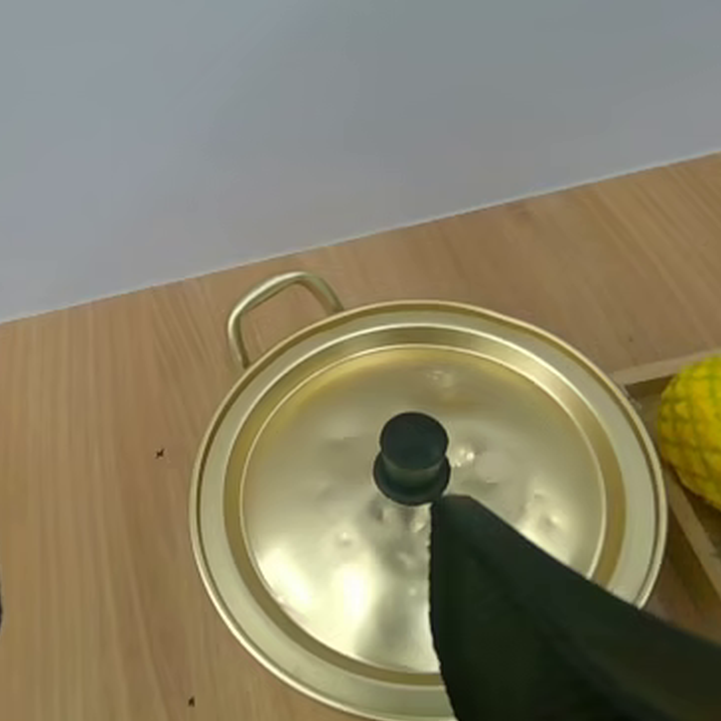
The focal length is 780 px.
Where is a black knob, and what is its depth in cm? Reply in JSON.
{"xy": [412, 455], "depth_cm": 26.0}
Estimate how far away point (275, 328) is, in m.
0.433
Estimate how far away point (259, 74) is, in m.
0.370
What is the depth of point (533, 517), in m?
0.268
